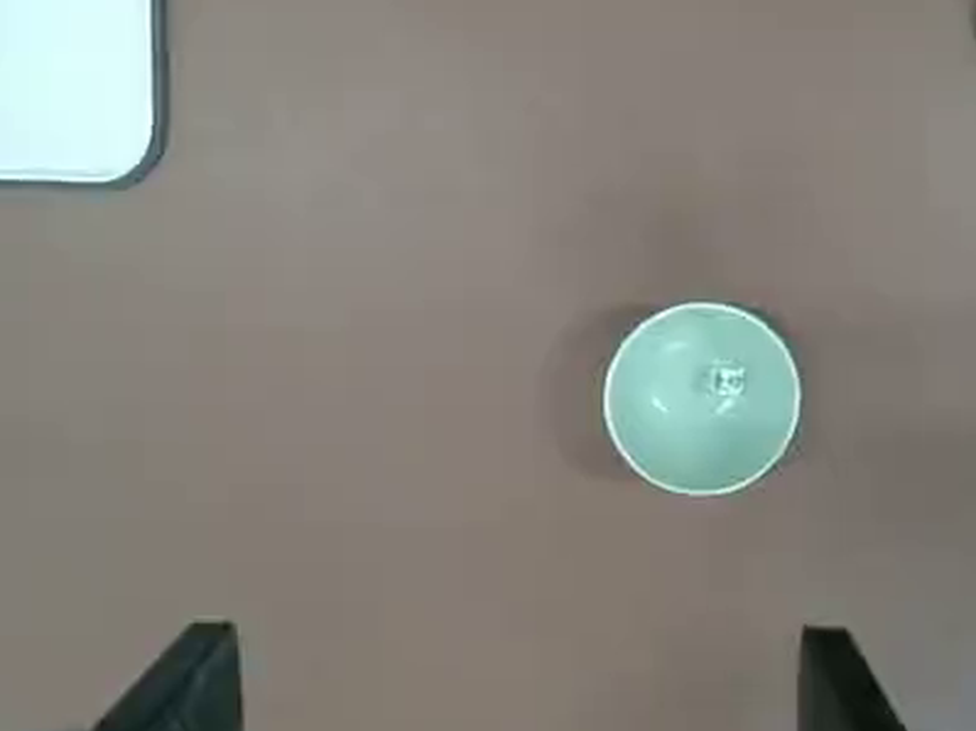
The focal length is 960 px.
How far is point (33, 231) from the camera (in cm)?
63.6
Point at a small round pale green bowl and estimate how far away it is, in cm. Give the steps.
Pixel: (705, 381)
Endpoints: (604, 399), (800, 399)
Size in pixels = 800 - 604 = 196 px
Actual size ≈ 12.5 cm
Distance from the camera = focal length · actual size / size in pixels = 960 · 12.5 / 196 = 61.2 cm
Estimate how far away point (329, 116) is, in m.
0.625
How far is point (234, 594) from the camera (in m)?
0.662
